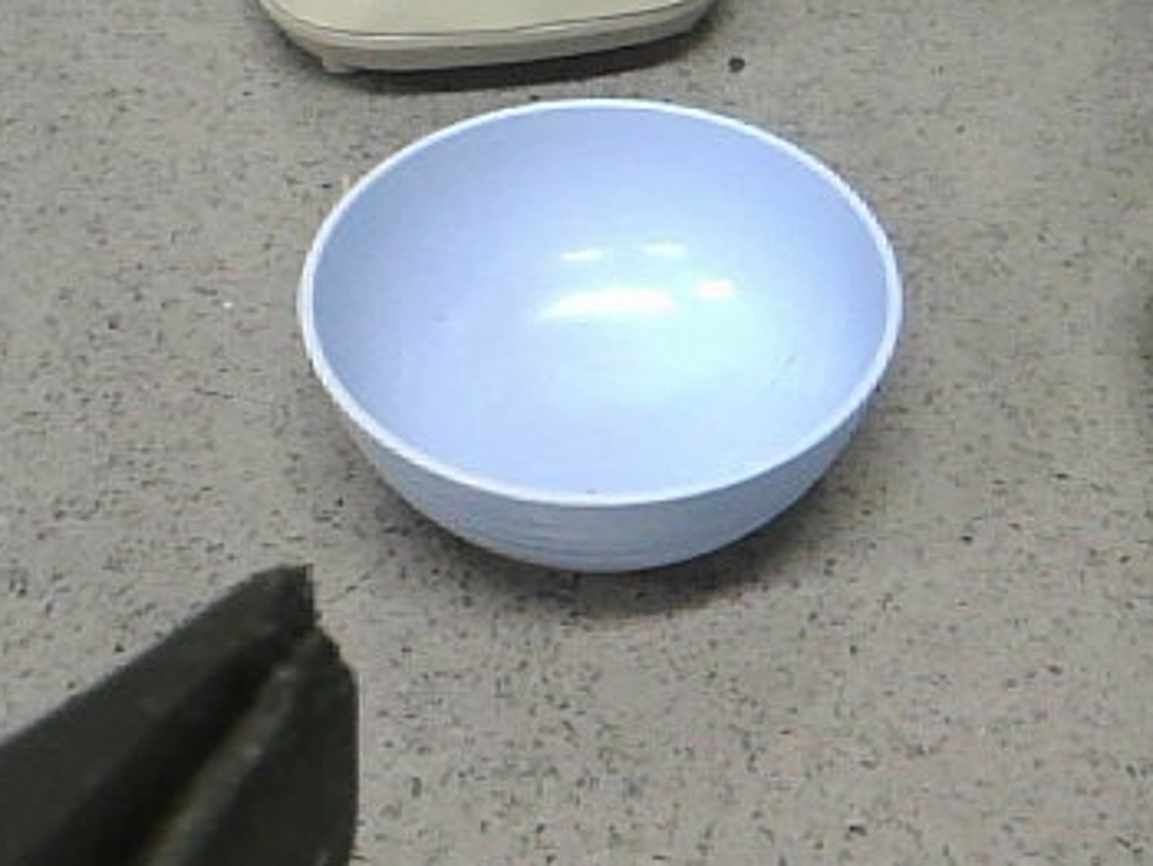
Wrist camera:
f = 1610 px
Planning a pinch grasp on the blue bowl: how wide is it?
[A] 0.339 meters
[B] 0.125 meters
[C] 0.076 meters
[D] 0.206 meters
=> B
